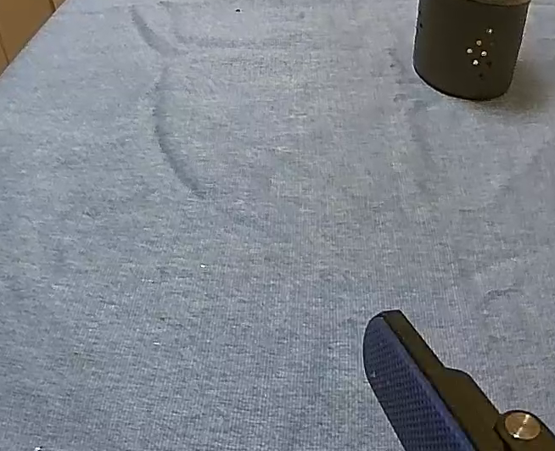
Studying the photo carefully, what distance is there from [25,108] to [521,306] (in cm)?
32.9

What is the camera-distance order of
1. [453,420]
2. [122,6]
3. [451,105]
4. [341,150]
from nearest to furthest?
[453,420]
[341,150]
[451,105]
[122,6]

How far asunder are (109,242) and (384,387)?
0.562 ft

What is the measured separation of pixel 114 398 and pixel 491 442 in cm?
15.2

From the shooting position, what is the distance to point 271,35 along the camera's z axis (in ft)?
1.271

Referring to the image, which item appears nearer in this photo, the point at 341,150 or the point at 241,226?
the point at 241,226

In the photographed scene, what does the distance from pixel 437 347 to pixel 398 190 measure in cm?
9.3

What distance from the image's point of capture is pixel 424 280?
22.8cm

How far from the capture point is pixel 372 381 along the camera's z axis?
118 millimetres

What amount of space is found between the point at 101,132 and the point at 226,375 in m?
0.181

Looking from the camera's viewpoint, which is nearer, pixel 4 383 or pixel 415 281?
pixel 4 383

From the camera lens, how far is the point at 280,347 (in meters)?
0.207

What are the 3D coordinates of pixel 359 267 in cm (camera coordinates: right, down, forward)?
(3.7, 1.9, 23.5)

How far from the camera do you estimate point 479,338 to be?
206mm

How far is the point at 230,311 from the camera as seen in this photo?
21.8 centimetres

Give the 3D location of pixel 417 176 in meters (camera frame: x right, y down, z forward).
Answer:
(0.076, -0.025, 0.275)

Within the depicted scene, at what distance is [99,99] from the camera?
0.331 meters

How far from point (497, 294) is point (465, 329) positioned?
26 millimetres

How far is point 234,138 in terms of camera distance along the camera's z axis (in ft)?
0.983

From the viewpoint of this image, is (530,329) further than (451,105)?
No

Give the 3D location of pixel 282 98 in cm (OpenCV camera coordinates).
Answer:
(0.4, -8.0, 32.7)

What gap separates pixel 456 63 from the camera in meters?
0.311

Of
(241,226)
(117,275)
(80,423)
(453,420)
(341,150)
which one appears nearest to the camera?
(453,420)
